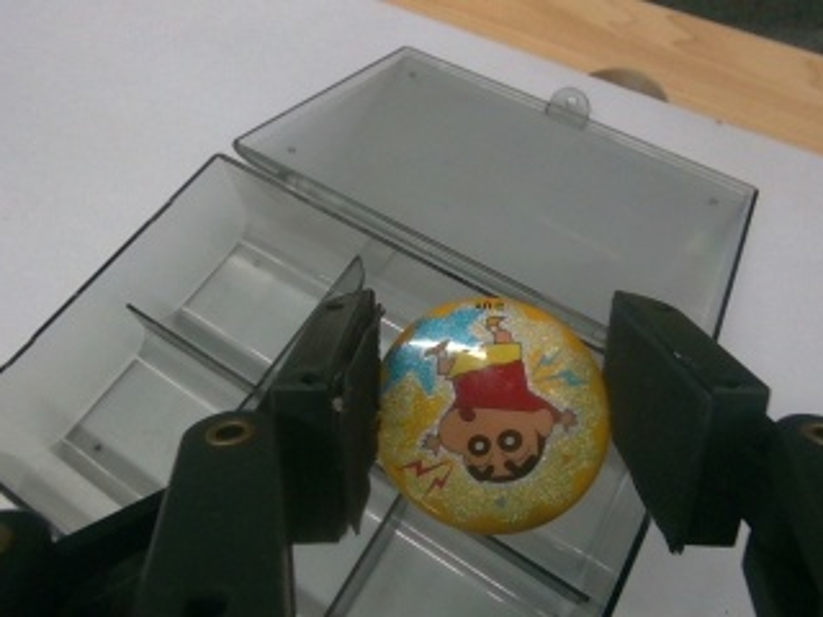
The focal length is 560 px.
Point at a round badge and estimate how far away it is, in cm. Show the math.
Location: (495, 435)
Edge pixels: (493, 299), (493, 533)
Size in pixels = 533 − 299 = 234 px
Real size ≈ 3.7 cm
Distance = focal length × real size ÷ size in pixels = 560 × 3.7 ÷ 234 = 8.9 cm
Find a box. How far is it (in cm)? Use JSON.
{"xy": [435, 188], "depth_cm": 25.1}
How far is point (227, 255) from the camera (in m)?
0.235
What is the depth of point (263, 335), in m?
0.218
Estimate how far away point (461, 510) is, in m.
0.081
